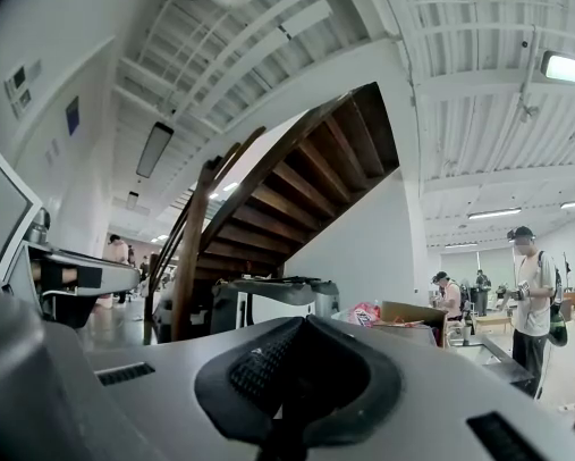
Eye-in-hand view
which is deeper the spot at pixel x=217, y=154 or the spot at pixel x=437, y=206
spot at pixel x=437, y=206
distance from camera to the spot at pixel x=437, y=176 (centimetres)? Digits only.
205
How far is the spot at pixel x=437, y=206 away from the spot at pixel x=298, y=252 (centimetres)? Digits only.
306
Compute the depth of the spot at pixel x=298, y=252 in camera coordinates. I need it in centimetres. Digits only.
255
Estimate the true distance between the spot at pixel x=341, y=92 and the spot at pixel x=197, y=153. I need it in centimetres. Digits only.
204
